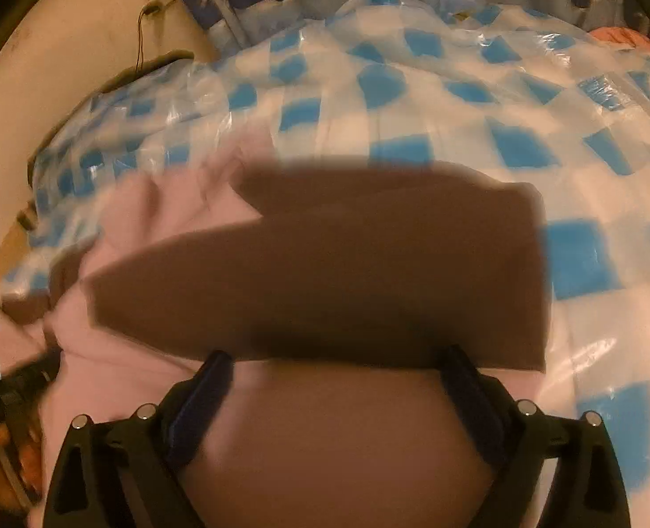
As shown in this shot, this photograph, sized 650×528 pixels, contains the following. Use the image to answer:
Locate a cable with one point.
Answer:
(141,37)

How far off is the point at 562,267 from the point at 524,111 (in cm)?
17.9

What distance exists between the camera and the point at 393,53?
0.258 meters

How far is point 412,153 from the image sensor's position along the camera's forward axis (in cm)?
19.8

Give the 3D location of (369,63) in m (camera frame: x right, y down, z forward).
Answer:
(0.052, -0.252, 0.270)

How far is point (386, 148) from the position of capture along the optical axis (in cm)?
21.1

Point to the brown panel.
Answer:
[335, 268]

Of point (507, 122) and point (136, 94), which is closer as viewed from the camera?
point (507, 122)

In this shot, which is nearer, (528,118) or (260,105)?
(528,118)

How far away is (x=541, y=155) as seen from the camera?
0.149 metres

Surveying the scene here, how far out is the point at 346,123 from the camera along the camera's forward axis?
0.836ft

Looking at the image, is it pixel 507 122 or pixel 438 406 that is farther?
pixel 507 122

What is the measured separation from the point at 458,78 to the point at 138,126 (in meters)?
0.523

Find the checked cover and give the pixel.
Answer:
[601, 206]

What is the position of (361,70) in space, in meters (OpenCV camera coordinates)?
(0.041, -0.238, 0.270)

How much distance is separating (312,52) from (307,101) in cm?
10.3

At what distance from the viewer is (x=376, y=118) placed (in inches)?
9.40

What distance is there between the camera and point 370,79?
26.0cm

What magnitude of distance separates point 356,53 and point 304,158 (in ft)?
0.637

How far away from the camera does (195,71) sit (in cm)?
42.3
